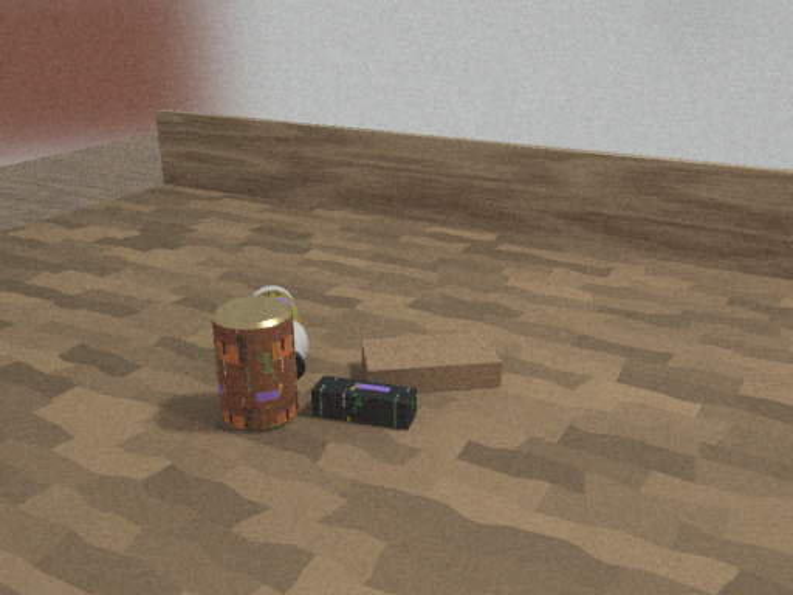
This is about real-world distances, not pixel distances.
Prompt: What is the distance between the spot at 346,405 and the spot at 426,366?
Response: 9.7 centimeters

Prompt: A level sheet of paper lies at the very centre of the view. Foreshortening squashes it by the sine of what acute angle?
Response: 22 degrees

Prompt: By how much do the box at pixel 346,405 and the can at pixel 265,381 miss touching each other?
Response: 1.4 centimeters

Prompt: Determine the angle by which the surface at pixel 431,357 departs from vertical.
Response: 90 degrees

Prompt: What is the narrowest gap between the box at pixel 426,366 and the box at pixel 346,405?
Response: 2.1 centimeters

